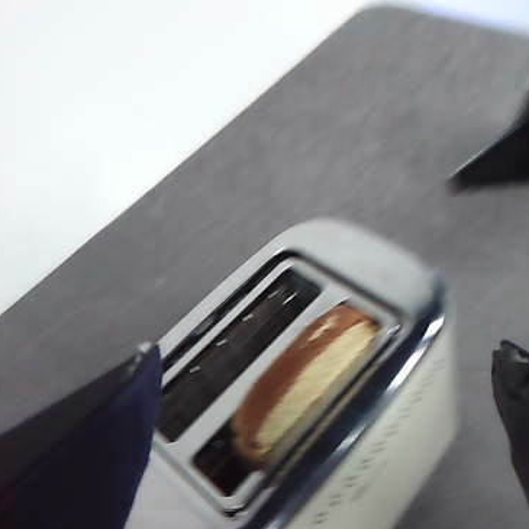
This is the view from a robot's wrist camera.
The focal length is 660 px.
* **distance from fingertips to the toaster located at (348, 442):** 26.3 centimeters
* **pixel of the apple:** not visible
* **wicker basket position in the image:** no wicker basket visible
